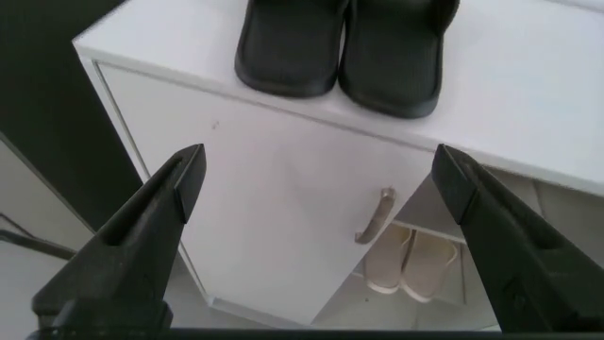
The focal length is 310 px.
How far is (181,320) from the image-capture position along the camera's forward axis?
81.3cm

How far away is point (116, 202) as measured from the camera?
66.2 cm

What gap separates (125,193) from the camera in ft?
2.246

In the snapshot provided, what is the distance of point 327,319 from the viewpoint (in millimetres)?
726

